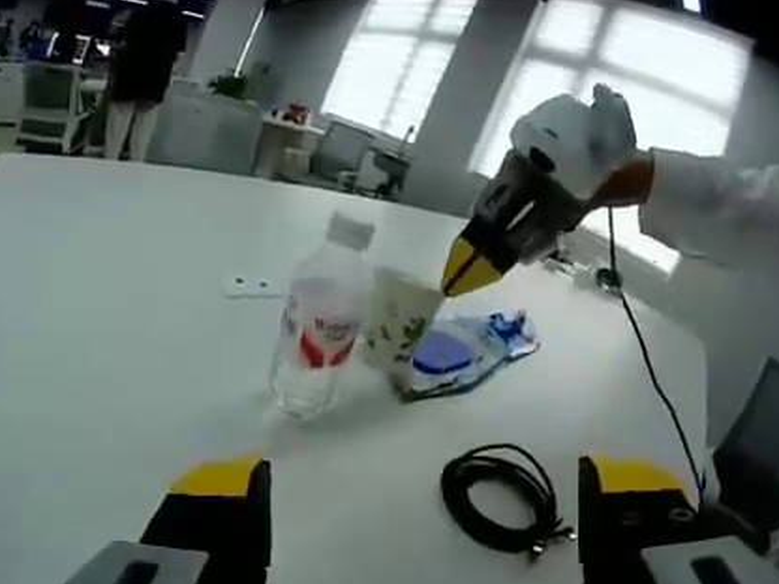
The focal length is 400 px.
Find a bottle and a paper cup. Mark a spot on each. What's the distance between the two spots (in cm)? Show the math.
Bottle: at (331, 282), depth ≈ 26.9 cm
Paper cup: at (406, 303), depth ≈ 32.0 cm
Offset in the image plane ≈ 5.2 cm
Depth offset = 32.0 − 26.9 = 5.1 cm
Distance = √(offset in the image plane² + depth offset²) = √(5.2² + 5.1²) = 7.3 cm
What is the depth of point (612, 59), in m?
2.242
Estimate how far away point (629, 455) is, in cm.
44.9
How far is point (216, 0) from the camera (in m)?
3.769
